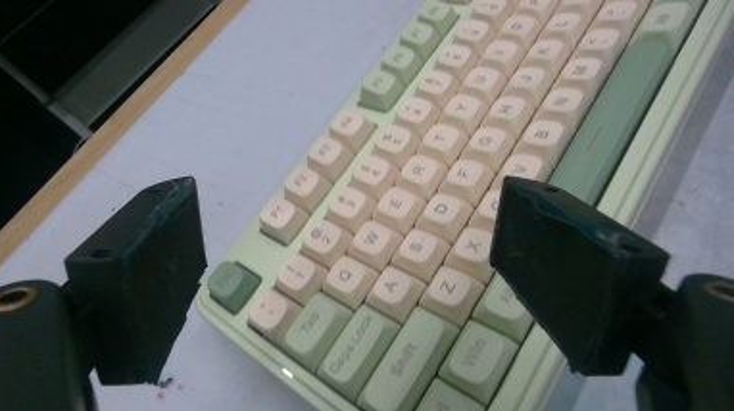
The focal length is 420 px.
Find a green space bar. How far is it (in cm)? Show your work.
Location: (600, 143)
Edge pixels: (608, 83), (648, 105)
Size in the image = √((648 - 608)² + (105 - 83)²) = 46 px
Physical size ≈ 1.7 cm
Distance = focal length · physical size / size in the image = 420 · 1.7 / 46 = 15.5 cm
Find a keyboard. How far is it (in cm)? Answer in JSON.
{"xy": [540, 91], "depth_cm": 18.1}
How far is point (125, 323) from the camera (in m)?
0.074
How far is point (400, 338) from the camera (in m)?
0.146
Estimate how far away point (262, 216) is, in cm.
19.2
